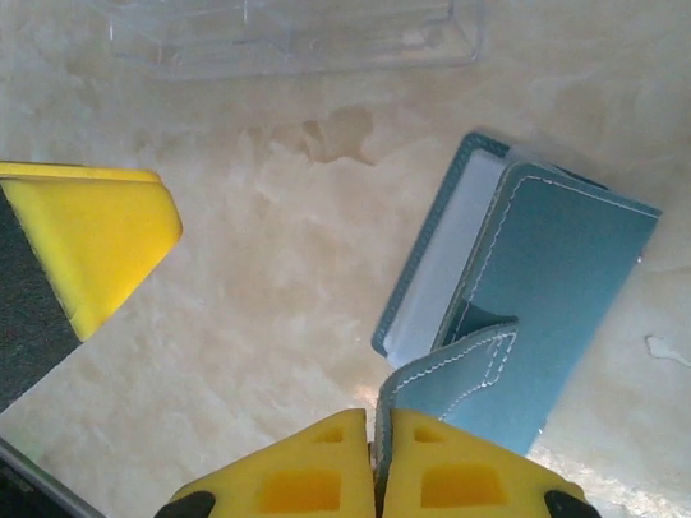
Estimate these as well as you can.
- the depth at the point at (40,33)? In cm, please. Leave out the unit.
= 37.2
- between the point at (515,52) and the point at (144,334) which is further from camera
= point at (144,334)
- depth of the point at (562,119)
In cm, please. Leave out the unit.
= 18.4
- Distance of the point at (302,482) from the lens? In cm, please. Leave out the unit.
= 7.2
- At what distance from the camera does the point at (598,124) appear? In cm, please. Leave out the unit.
= 17.7
- Find the distance between the point at (309,179) and the camera. In cm, please. Leave out the unit.
= 24.9
